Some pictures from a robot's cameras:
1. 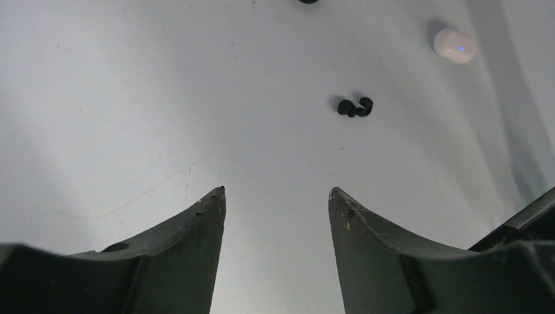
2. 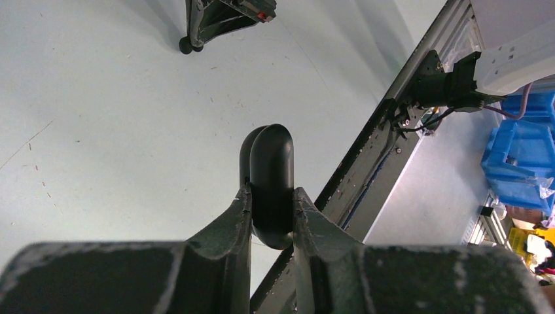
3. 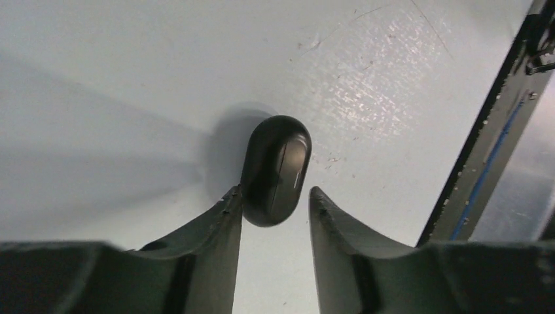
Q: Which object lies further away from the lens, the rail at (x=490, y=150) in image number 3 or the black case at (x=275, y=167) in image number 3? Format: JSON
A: {"estimate": "rail"}
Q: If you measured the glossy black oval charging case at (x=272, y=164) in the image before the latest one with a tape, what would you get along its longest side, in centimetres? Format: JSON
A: {"estimate_cm": 6.2}
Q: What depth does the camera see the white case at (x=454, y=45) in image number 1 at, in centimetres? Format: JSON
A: {"estimate_cm": 39.4}
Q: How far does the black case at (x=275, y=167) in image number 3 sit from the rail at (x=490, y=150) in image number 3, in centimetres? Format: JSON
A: {"estimate_cm": 34.6}
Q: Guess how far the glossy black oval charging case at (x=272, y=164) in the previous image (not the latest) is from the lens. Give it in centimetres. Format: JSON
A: {"estimate_cm": 13.6}
